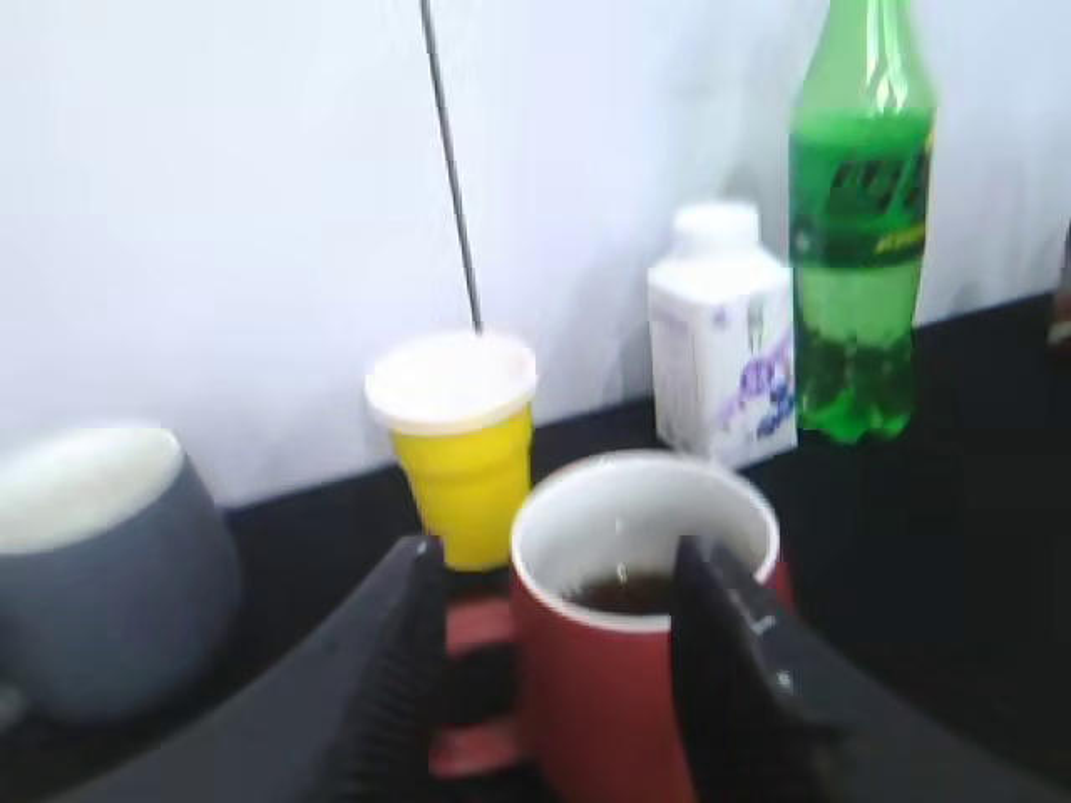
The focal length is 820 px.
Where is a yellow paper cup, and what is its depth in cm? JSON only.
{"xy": [452, 393], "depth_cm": 37.5}
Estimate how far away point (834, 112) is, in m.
0.35
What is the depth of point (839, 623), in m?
0.30
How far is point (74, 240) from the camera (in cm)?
36.0
